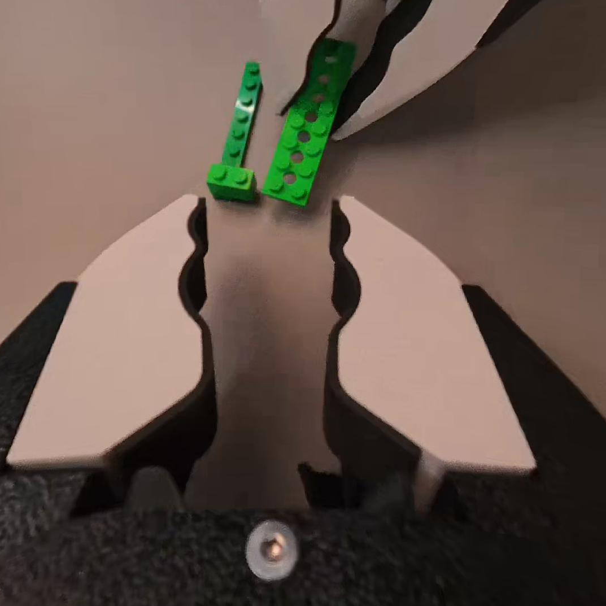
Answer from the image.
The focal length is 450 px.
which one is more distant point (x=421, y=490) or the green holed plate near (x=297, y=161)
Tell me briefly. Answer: The farther one is the green holed plate near (x=297, y=161).
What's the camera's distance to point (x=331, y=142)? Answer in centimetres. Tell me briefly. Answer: Approximately 17.0 centimetres.
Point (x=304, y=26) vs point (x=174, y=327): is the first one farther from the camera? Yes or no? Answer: Yes
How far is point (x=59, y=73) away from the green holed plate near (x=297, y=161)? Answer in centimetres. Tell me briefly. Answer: ~12.4 centimetres
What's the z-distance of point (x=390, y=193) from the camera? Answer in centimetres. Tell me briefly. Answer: Approximately 16.4 centimetres.
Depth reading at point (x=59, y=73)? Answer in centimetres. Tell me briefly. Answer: Roughly 18.3 centimetres from the viewpoint.
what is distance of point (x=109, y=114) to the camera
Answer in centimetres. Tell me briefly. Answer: Point (x=109, y=114) sits about 17.7 centimetres away.
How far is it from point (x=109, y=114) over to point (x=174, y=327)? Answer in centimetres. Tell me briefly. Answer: Somewhere around 14.0 centimetres.
